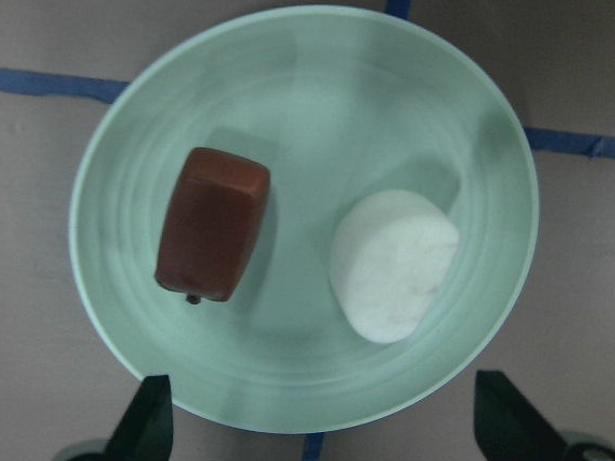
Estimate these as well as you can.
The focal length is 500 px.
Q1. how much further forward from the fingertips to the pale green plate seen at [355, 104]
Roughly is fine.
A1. 6 cm.

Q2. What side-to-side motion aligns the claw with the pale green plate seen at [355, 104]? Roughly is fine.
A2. Right by 2 cm.

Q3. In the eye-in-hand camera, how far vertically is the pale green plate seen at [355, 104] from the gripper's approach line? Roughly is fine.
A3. Up by 10 cm.

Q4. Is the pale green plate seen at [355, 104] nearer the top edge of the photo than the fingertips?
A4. Yes.

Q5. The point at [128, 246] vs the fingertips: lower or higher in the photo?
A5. Higher.

